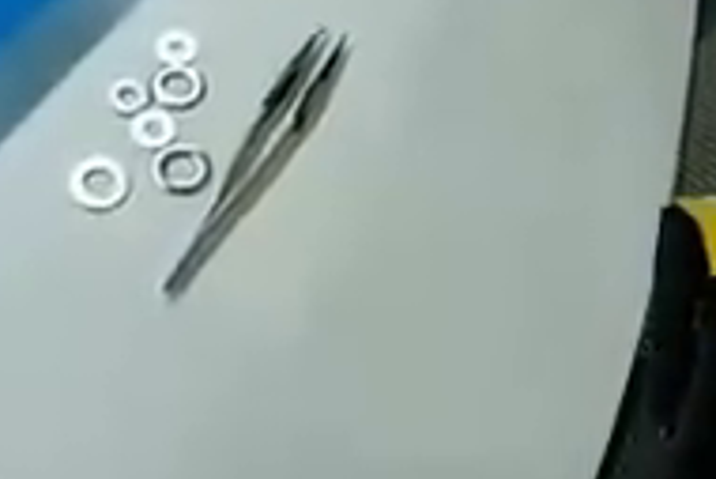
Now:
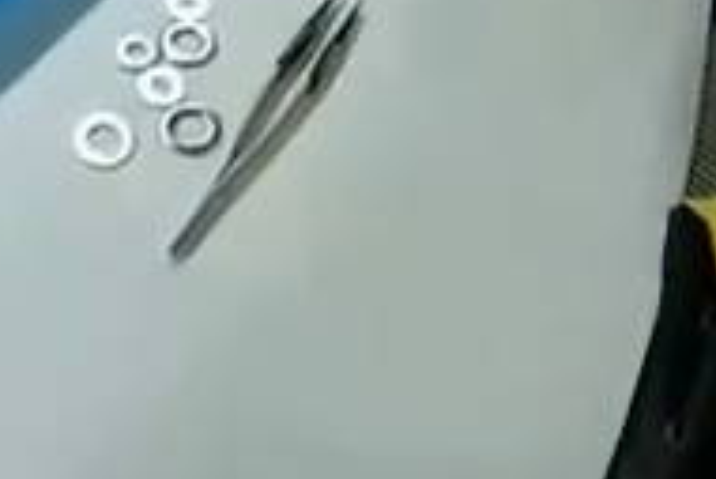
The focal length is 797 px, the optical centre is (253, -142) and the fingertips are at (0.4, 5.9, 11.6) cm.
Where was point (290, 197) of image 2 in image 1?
[282, 232]
